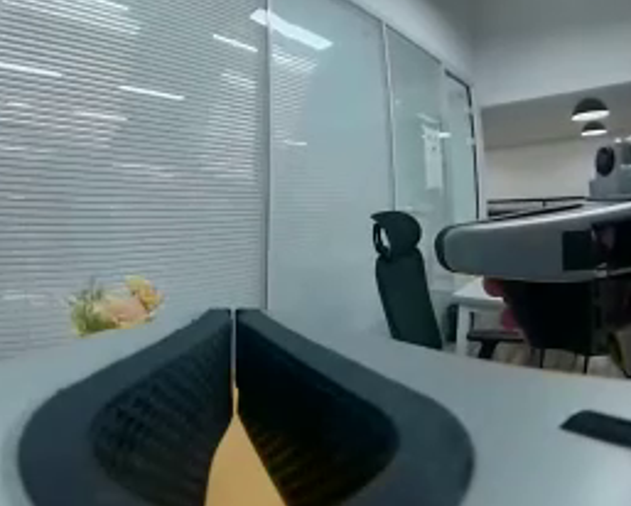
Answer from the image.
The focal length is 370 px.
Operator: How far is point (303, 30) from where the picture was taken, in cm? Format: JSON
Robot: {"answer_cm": 160.0}
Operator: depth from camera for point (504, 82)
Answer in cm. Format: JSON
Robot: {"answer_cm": 363.3}
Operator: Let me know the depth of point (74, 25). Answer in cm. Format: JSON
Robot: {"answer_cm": 81.6}
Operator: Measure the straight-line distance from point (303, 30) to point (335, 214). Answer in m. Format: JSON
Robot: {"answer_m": 0.941}
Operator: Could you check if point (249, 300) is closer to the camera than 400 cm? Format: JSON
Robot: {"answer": true}
